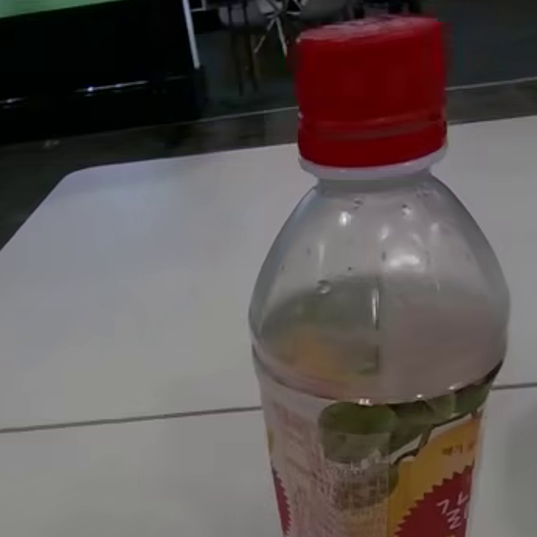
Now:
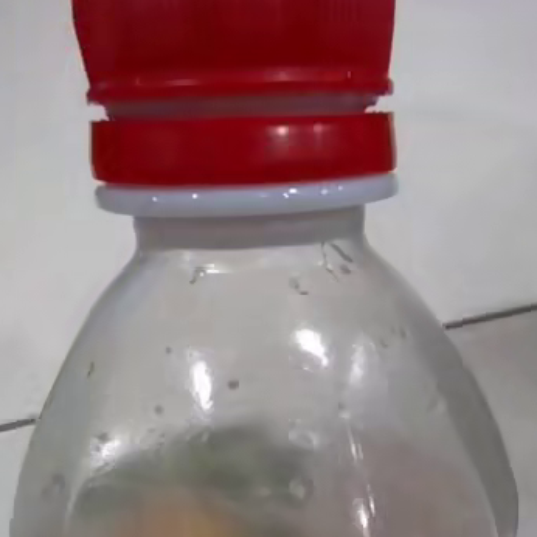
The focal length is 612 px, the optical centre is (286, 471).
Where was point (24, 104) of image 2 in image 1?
[248, 220]
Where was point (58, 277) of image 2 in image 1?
hidden
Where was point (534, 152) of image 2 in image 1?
out of view
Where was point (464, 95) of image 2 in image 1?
out of view
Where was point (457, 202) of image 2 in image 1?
out of view
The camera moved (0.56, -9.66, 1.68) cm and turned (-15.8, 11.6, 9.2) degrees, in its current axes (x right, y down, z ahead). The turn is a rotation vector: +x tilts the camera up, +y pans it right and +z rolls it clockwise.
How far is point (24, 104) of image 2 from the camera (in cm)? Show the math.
In image 1: (248, 220)
Lens distortion: small
With the camera's turn undone = (248, 220) rotated by (15.8, -11.6, -9.2) degrees = (36, -3)
Parallax in y = -3 - 104 = -107 px
Pixels from centre = -3 - 471 = -474 px
Depth = (focal length * move down - pixels from centre * move ahead) / parallax = (612 * (-9.66) - (-474) * 1.68) / (-107) = (-5911.92 - (-796.32)) / (-107) = -5115.6 / (-107) = 47.8 cm
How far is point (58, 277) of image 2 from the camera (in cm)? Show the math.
In image 1: hidden, so can't triangulate
Estimated depth: about 37.9 cm
